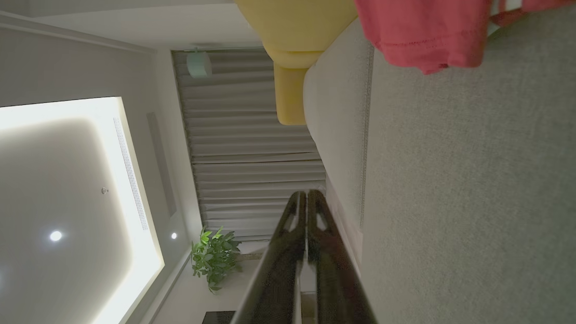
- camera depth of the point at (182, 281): 3.4 meters
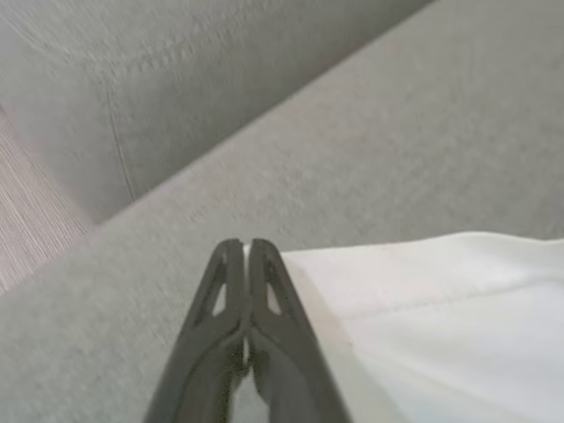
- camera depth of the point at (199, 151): 0.3 meters
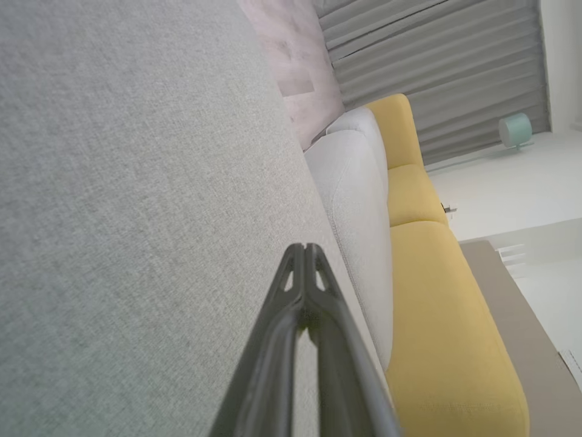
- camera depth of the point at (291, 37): 2.0 meters
